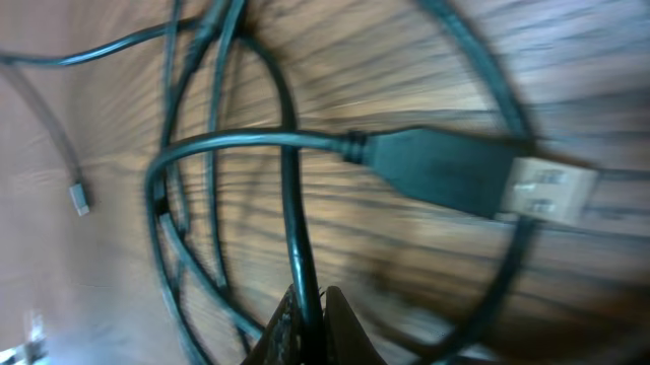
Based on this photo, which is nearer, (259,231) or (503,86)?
(503,86)

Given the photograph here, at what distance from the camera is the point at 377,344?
0.352 feet

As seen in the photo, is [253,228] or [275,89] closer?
[275,89]

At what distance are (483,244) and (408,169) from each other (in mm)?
27

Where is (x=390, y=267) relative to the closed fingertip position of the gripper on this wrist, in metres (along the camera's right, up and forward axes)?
(0.021, 0.009, 0.004)

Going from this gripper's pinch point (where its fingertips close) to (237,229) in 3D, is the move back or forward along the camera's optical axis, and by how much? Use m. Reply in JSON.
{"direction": "forward", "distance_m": 0.055}

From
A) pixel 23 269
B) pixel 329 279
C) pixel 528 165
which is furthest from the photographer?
pixel 23 269

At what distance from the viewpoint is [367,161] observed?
0.080 m

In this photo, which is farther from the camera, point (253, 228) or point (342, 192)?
point (253, 228)

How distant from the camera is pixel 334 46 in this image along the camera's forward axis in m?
0.100

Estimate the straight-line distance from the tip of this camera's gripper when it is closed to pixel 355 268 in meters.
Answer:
0.018

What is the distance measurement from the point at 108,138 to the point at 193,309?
5.72 inches

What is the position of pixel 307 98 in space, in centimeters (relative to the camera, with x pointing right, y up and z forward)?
(-0.5, 2.7, 11.0)

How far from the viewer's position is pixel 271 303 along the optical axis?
14.1 centimetres

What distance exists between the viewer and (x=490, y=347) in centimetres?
8.3

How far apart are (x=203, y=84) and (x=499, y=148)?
0.417ft

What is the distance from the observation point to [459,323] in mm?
87

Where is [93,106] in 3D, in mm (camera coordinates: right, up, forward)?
(-178, 58, 255)

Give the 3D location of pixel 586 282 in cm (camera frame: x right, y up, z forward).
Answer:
(5.5, -2.1, 6.8)

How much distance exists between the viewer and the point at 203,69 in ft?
0.483

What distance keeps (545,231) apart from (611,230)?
11 millimetres

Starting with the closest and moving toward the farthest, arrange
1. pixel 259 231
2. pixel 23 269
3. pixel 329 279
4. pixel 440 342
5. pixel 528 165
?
pixel 528 165
pixel 440 342
pixel 329 279
pixel 259 231
pixel 23 269

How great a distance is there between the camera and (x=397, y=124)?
0.090 m

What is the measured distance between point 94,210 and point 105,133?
91 millimetres

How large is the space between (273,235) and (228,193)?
1.30 inches

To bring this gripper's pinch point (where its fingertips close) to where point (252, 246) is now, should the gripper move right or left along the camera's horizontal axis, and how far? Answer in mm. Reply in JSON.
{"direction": "left", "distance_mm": 30}

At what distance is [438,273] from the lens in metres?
0.089
